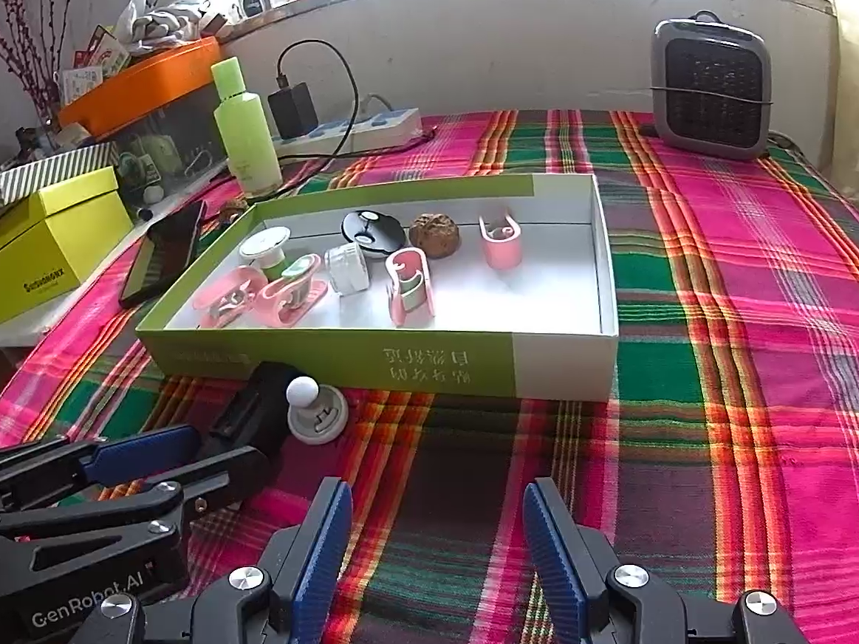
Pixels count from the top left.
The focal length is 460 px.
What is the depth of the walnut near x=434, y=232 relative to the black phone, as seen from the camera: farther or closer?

Closer

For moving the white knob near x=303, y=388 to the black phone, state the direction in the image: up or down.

Up

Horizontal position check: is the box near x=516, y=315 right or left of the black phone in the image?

Right

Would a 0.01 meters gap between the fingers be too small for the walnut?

Yes

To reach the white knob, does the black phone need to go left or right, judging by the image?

Right

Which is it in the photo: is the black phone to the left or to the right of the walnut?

Left

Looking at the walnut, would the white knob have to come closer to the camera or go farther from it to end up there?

Farther

